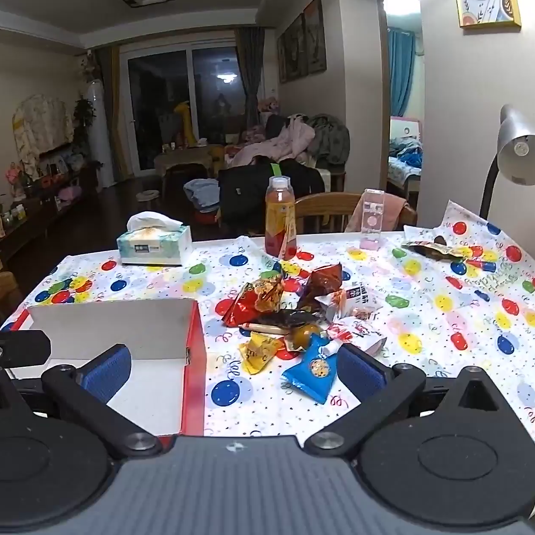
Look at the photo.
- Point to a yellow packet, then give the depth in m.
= (259, 353), 0.434 m
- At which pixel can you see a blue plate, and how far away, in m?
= no blue plate in view
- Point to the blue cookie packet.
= (310, 372)
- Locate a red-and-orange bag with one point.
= (257, 302)
